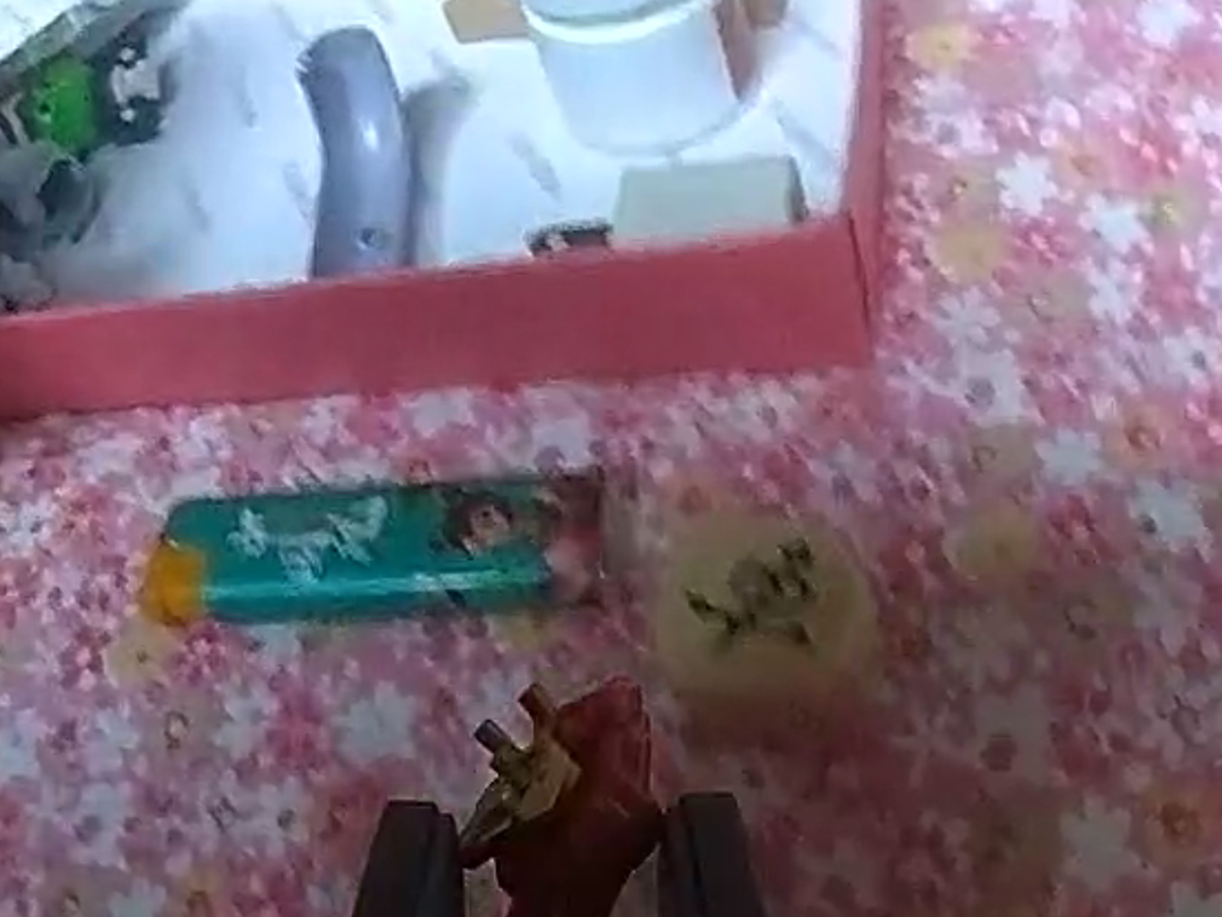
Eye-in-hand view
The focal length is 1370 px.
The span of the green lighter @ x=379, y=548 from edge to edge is 22 mm.
